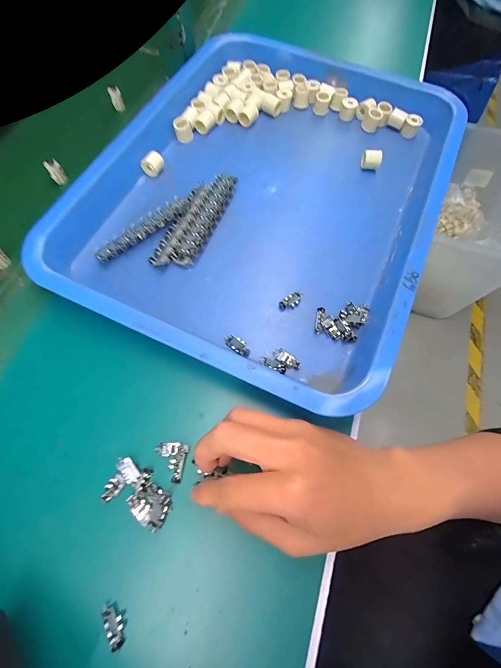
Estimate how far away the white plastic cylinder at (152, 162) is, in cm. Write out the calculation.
Endpoints: (161, 154), (144, 173)
Real size ~ 2.9 cm
Size in pixels = sqrt((161 - 144)**2 + (173 - 154)**2) = 25 px
Focal length ~ 320 px
Distance = focal length * real size / size in pixels = 320 * 2.9 / 25 = 37.1 cm
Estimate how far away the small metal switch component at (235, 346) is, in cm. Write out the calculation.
Endpoints: (225, 337), (250, 353)
Real size ~ 2.7 cm
Size in pixels = sqrt((250 - 225)**2 + (353 - 337)**2) = 30 px
Distance = focal length * real size / size in pixels = 320 * 2.7 / 30 = 28.8 cm
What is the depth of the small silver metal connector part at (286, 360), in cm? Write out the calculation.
Endpoints: (274, 351), (299, 367)
Real size ~ 2.7 cm
Size in pixels = sqrt((299 - 274)**2 + (367 - 351)**2) = 30 px
Distance = focal length * real size / size in pixels = 320 * 2.7 / 30 = 28.8 cm
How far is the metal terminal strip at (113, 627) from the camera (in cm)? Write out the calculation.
Endpoints: (108, 602), (116, 651)
Real size ~ 3.3 cm
Size in pixels = sqrt((116 - 108)**2 + (651 - 602)**2) = 50 px
Distance = focal length * real size / size in pixels = 320 * 3.3 / 50 = 21.1 cm
